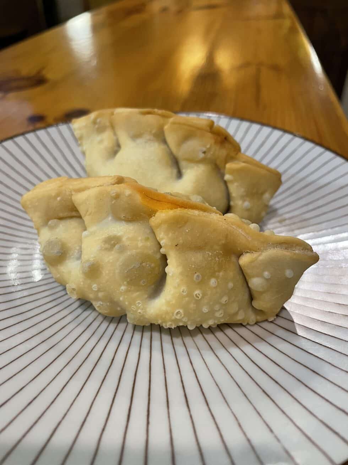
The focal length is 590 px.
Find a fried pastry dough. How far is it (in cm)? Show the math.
Pixel: (161, 254)
Edges: (22, 204), (293, 287)
Apparent size = √((293 - 22)² + (287 - 204)²) = 283 px
True size ≈ 8.5 cm
Distance = focal length × true size / apparent size = 590 × 8.5 / 283 = 17.7 cm
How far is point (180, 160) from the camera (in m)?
0.213
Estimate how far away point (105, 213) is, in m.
0.181
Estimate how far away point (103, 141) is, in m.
0.221
